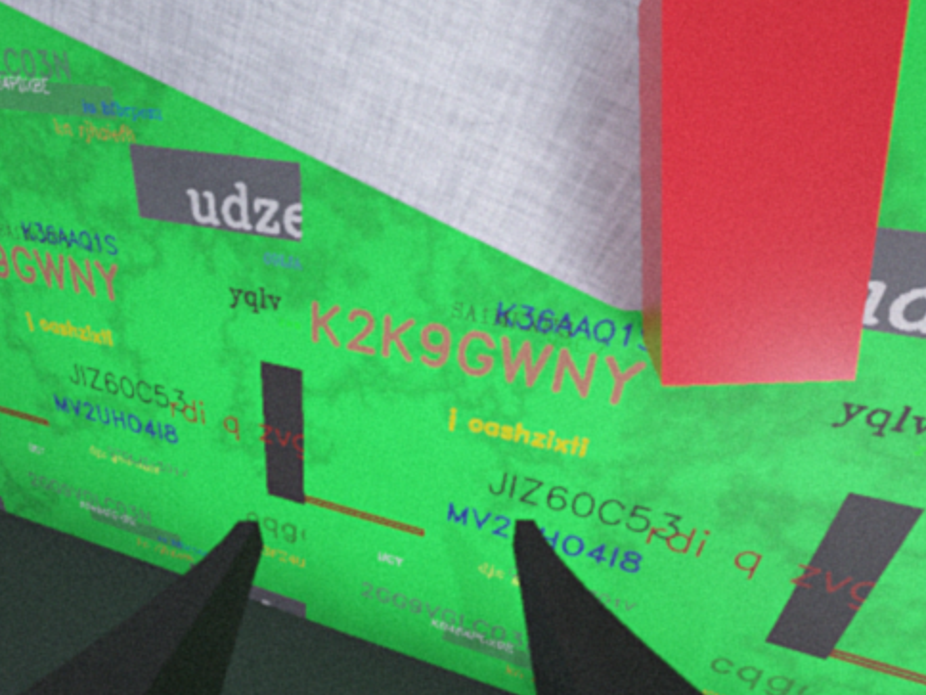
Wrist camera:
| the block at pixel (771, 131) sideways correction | 10.3 cm right |
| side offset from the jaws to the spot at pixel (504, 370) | 4.8 cm right |
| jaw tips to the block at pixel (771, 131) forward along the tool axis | 3.8 cm |
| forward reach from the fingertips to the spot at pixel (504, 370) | 9.8 cm |
